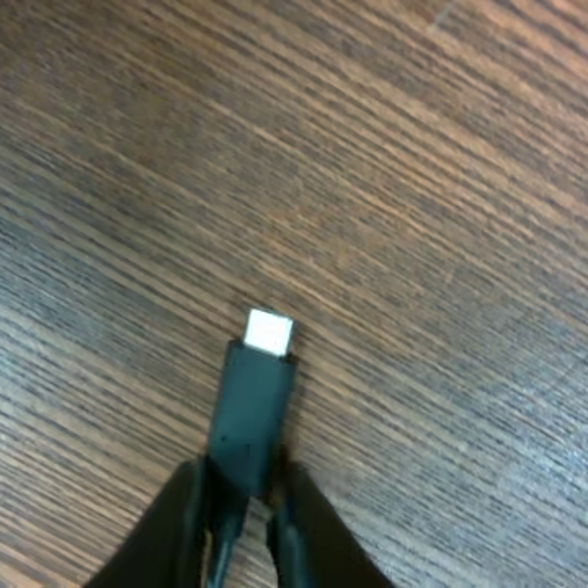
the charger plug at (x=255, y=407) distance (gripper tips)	1.6 centimeters.
